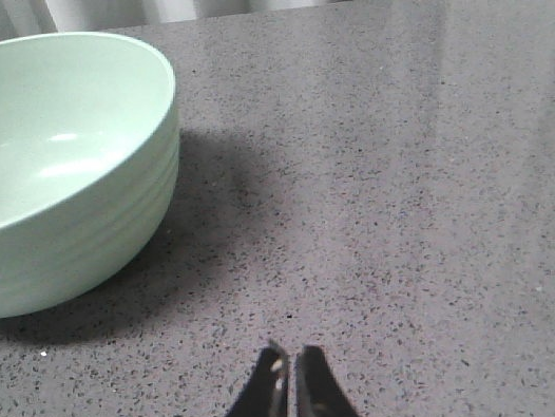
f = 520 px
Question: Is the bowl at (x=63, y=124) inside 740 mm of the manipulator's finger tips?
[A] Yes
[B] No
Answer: A

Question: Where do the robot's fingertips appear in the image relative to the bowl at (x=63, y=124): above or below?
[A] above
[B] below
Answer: B

